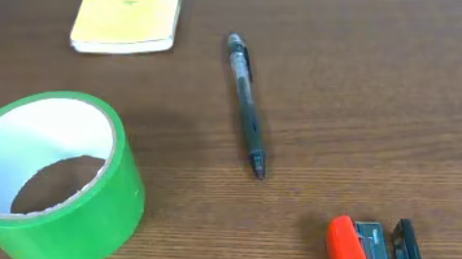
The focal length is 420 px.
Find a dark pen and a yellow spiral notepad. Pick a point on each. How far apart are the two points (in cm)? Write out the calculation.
Dark pen: pixel (236, 49), depth ≈ 31.6 cm
Yellow spiral notepad: pixel (127, 16), depth ≈ 34.6 cm
Difference across the image ≈ 9.6 cm
Depth difference = 34.6 − 31.6 = 3.0 cm
Distance = √(difference across the image² + depth difference²) = √(9.6² + 3.0²) = 10.1 cm
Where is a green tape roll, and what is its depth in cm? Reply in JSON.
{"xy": [57, 126], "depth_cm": 24.6}
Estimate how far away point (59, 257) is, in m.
0.21
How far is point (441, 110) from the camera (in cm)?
27.3
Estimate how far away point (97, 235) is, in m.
0.21
